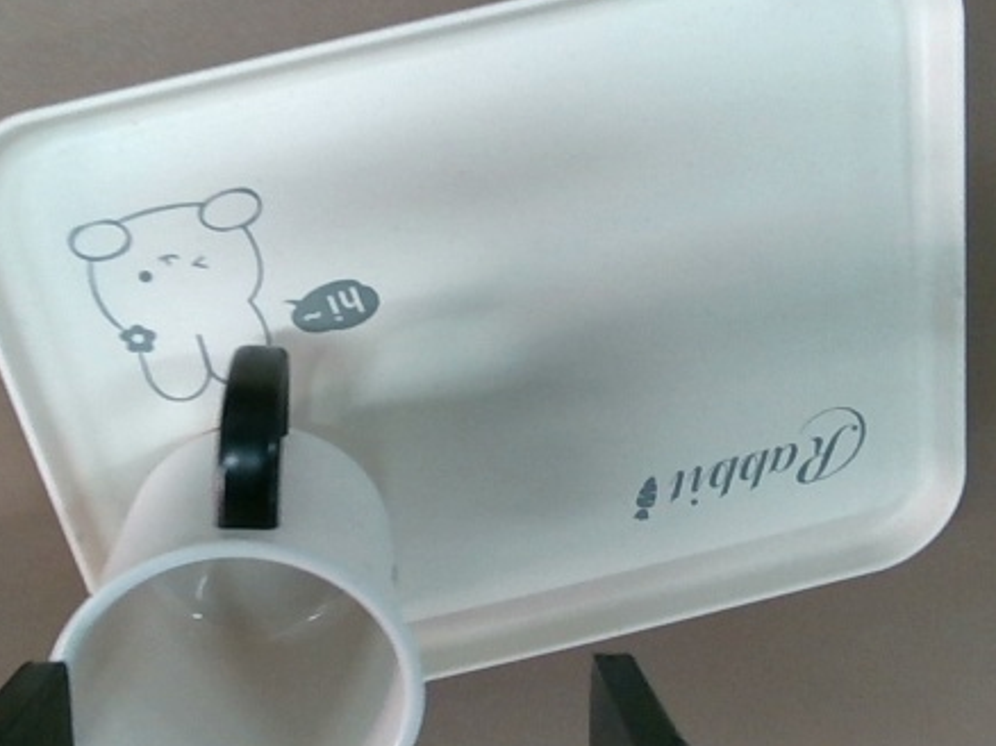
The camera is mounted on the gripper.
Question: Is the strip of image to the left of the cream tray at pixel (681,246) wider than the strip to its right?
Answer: Yes.

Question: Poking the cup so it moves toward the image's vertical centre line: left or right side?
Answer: Left.

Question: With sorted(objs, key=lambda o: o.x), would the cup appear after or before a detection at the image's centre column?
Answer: Before.

